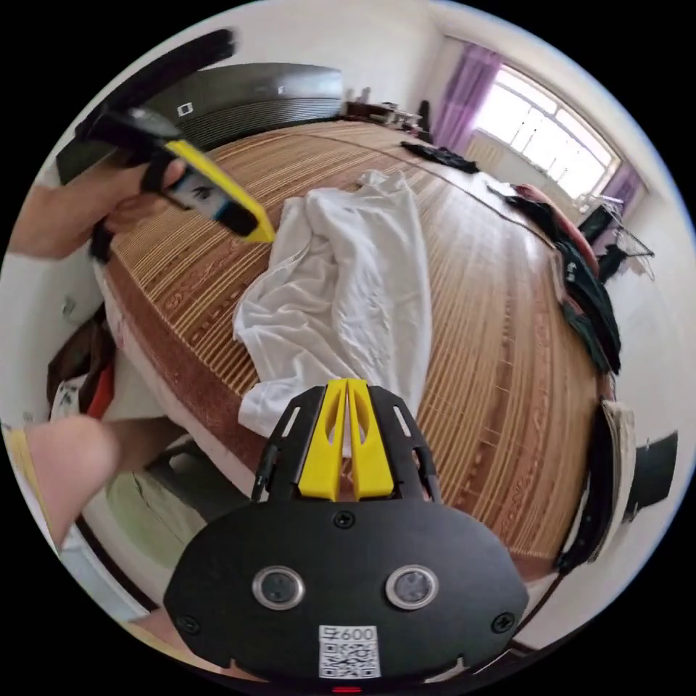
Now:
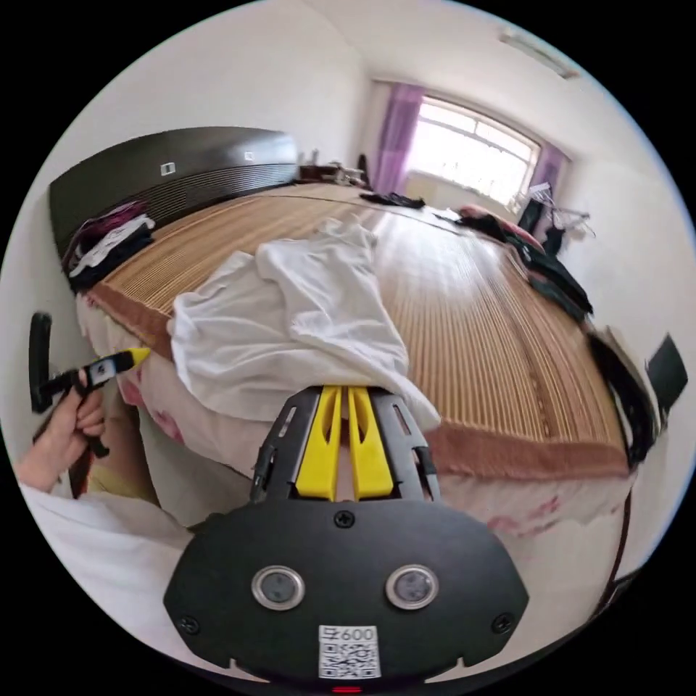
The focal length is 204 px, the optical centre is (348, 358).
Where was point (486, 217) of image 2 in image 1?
[543, 206]
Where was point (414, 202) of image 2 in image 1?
[466, 164]
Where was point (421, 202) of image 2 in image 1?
[474, 167]
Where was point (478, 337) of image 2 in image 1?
[442, 378]
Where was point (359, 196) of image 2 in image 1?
[400, 144]
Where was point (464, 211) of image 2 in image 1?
[521, 190]
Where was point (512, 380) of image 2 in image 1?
[452, 445]
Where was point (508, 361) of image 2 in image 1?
[465, 418]
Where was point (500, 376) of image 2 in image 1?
[438, 437]
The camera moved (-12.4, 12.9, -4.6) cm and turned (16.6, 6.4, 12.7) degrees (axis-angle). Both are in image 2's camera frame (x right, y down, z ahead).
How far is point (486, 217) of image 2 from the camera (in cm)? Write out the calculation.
Same point in image 1: (543, 206)
Lens distortion: too large to triangulate
Depth by eye: about 94.8 cm
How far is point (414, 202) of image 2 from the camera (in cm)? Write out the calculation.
Same point in image 1: (466, 164)
Lens distortion: too large to triangulate
Depth by eye: about 124.8 cm
